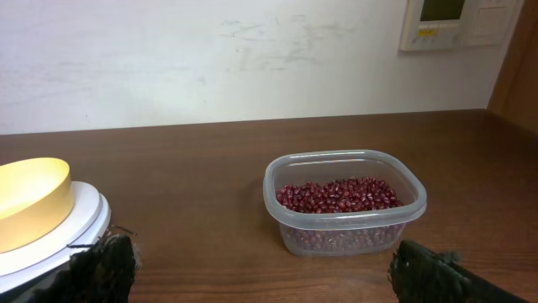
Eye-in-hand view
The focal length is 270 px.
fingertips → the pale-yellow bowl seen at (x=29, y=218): 28.0cm.
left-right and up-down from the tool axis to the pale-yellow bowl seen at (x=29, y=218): Left: 22.7cm, down: 9.4cm.
